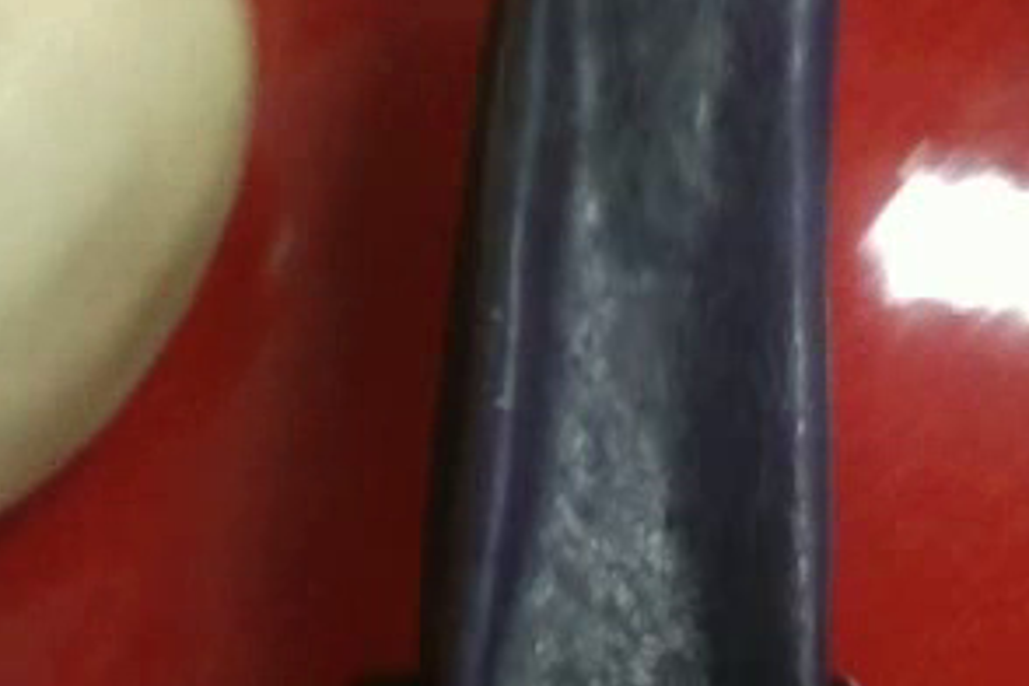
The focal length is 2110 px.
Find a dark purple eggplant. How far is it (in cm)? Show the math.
Location: (628, 516)
Edges: (457, 325), (824, 339)
Size in pixels = √((824 - 457)² + (339 - 325)²) = 367 px
Actual size ≈ 3.0 cm
Distance = focal length × actual size / size in pixels = 2110 × 3.0 / 367 = 17.2 cm
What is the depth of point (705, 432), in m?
0.169
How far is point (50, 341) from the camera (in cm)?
20.8
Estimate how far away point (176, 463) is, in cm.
24.8
